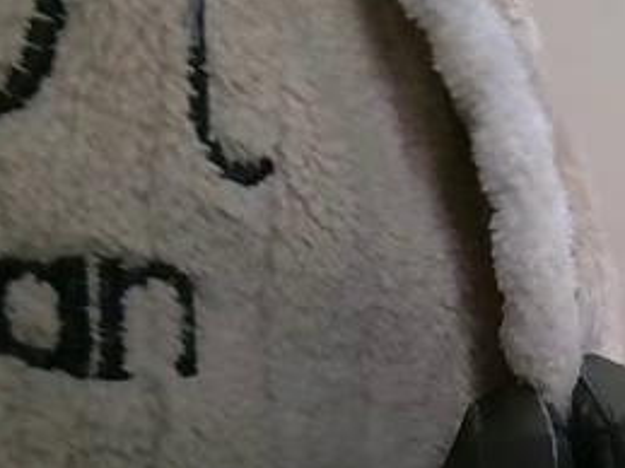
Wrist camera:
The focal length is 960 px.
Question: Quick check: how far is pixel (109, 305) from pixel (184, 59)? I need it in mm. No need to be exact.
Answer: 22 mm.

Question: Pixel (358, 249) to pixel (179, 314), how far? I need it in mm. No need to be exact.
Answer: 19 mm.

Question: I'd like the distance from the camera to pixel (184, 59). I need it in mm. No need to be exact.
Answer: 87 mm.

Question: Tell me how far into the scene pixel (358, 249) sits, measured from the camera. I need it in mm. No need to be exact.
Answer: 91 mm.

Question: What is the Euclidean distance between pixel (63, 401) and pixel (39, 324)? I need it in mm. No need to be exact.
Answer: 6 mm.

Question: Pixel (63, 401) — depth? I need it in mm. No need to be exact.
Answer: 77 mm.

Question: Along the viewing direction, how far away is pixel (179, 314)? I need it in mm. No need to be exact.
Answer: 82 mm.

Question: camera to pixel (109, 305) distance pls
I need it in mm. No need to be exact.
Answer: 80 mm.

